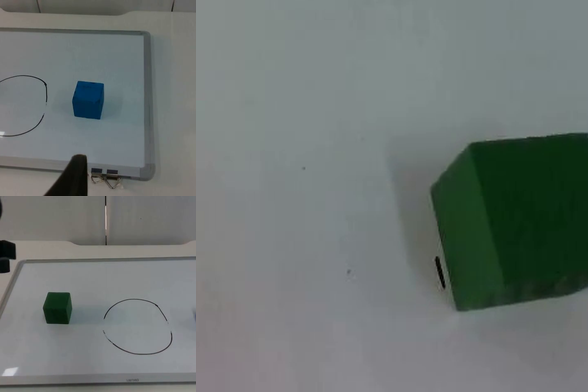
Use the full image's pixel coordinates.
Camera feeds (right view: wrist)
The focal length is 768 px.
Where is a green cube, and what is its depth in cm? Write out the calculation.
Pixel: (530, 218)
Edge pixels: (512, 140), (547, 297)
Size in pixels = √((547 - 512)² + (297 - 140)²) = 161 px
Physical size ≈ 5.9 cm
Distance = focal length · physical size / size in pixels = 768 · 5.9 / 161 = 28.1 cm
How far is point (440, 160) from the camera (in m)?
0.329
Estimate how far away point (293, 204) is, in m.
0.306
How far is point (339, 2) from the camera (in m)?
0.356
